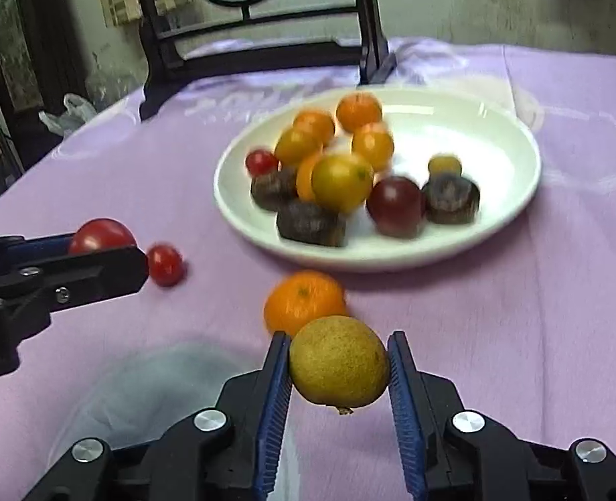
The scene depth at the spot at (274, 398) is 0.089 metres.
Measured from the camera, the spot at (549, 389) is 0.173 metres away.
The spot at (416, 30) is at a depth of 0.984 metres.
The 3D distance between the spot at (274, 398) and the spot at (29, 253) comes to 0.125 metres.
Of the pair the spot at (29, 253) and the spot at (485, 189), the one farther out is the spot at (485, 189).
Measured from the camera, the spot at (458, 132) is 0.347 metres away.
